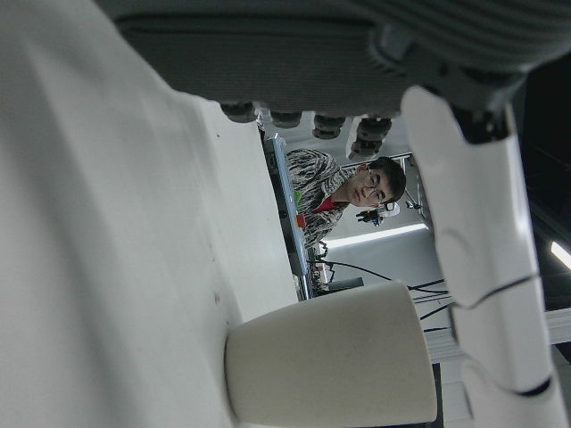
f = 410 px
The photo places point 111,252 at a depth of 130 mm.
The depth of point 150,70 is 197 mm.
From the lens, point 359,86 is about 86 mm away.
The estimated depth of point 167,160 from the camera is 198 mm.
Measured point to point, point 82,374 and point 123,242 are 47 mm apart.
